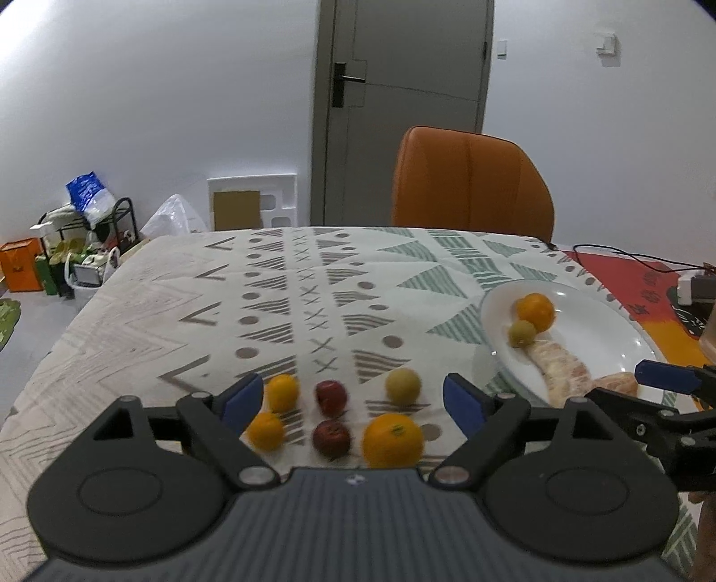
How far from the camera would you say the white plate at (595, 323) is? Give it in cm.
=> Estimated at 30.1 centimeters.
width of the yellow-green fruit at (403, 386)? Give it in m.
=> I'd say 0.027 meters.
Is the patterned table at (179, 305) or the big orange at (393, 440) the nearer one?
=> Should be the big orange.
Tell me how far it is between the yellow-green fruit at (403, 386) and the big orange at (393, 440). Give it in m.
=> Somewhere around 0.056 meters.
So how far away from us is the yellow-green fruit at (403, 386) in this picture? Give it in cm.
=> The camera is 23.0 centimeters from the yellow-green fruit at (403, 386).
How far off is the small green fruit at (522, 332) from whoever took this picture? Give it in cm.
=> The small green fruit at (522, 332) sits about 27.6 centimeters away.
